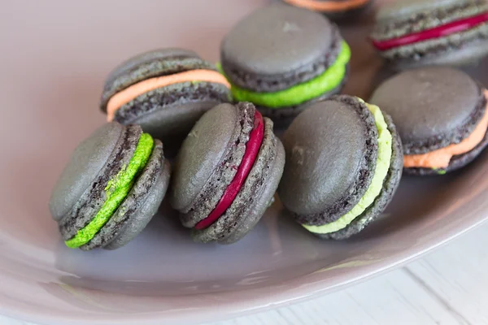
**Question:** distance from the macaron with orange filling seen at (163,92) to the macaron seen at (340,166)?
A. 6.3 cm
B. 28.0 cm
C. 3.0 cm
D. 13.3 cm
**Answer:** A

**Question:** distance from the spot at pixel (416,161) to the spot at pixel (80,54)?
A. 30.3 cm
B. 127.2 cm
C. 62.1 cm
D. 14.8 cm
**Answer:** D

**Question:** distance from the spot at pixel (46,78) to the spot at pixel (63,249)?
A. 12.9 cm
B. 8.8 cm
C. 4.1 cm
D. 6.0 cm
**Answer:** B

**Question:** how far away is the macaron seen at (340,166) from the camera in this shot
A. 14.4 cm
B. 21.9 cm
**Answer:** B

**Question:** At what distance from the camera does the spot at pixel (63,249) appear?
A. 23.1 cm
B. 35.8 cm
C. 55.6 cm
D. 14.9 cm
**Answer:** A

